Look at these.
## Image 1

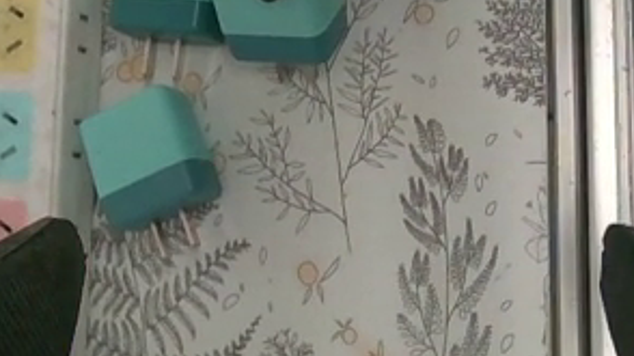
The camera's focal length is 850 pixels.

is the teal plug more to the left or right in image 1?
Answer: left
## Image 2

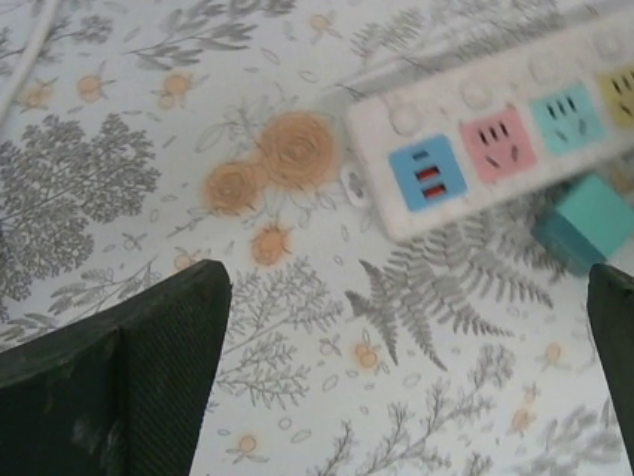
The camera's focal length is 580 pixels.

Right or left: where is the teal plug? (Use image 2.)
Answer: right
